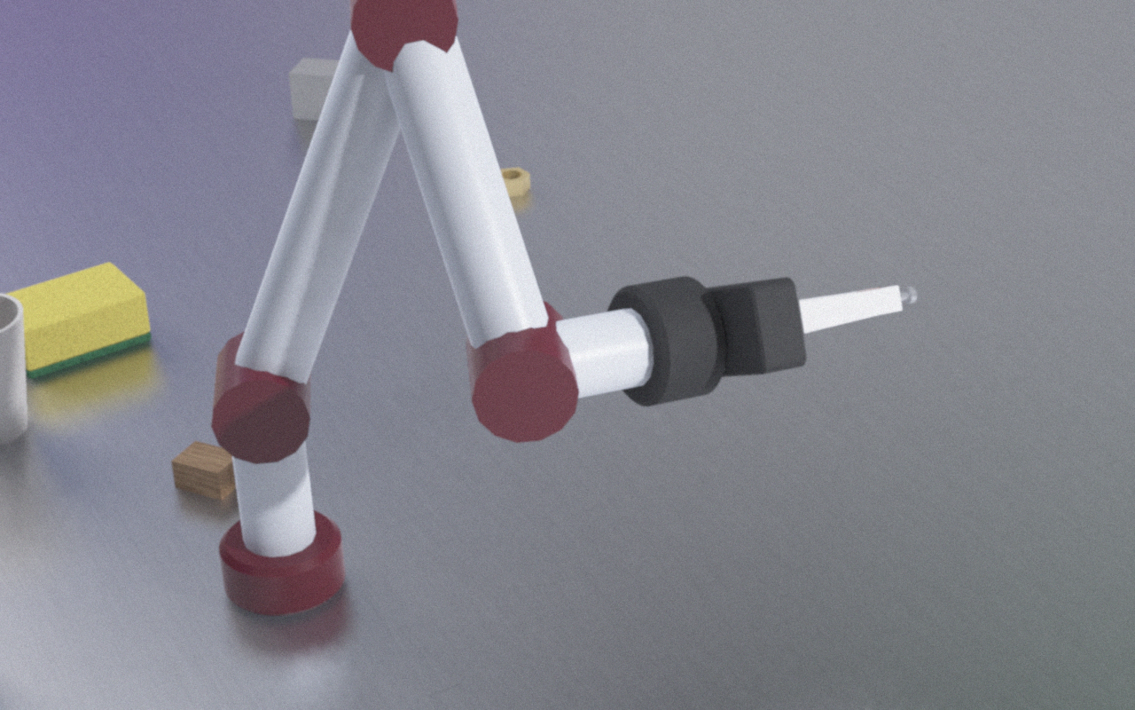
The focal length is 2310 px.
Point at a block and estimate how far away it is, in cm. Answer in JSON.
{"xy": [204, 470], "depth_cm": 149.3}
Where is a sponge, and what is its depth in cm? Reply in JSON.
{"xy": [81, 319], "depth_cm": 164.8}
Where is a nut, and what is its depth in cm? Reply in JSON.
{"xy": [515, 181], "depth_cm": 186.8}
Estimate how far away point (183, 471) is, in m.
1.503
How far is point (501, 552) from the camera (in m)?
1.434
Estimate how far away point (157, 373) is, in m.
1.647
